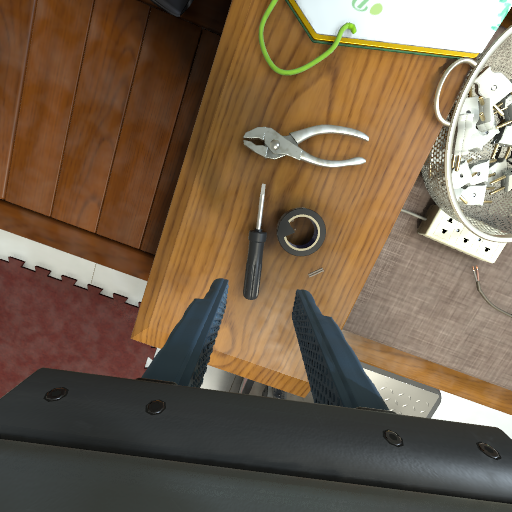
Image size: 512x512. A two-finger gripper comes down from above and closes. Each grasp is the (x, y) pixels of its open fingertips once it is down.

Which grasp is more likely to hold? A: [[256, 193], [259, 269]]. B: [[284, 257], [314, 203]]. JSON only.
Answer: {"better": "B", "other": "misses"}

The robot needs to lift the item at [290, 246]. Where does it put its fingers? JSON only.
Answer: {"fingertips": [[277, 256], [322, 205]]}

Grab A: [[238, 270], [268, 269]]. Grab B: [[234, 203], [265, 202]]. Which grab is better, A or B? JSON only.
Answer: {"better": "A", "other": "off_balance"}

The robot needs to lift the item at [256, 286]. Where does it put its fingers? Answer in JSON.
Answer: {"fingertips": [[241, 249], [269, 254]]}

